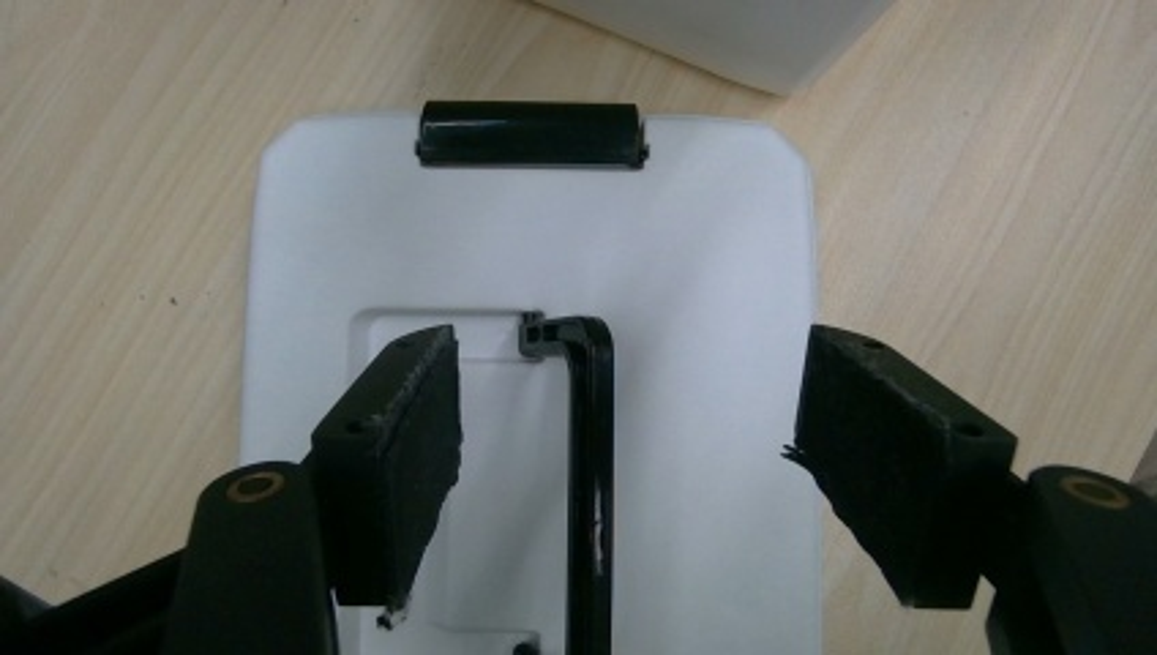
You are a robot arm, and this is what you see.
Query: What's your best estimate of how long the black clip at (530, 132) is, in centimetres? Leave out the unit.
Result: 6.9
Query: The black clip at (530, 132) less wide than 0.9 cm? True or false?
Result: False
Query: Let me know the depth of the black clip at (530, 132). Measure in centimetres. Leave out the unit.
Result: 18.1
